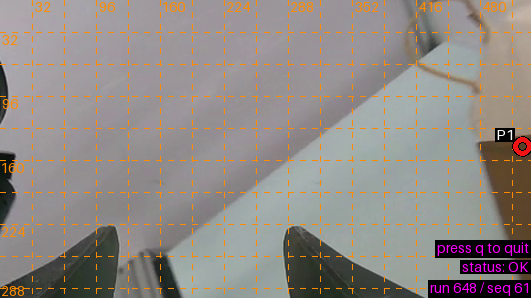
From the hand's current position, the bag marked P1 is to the right.
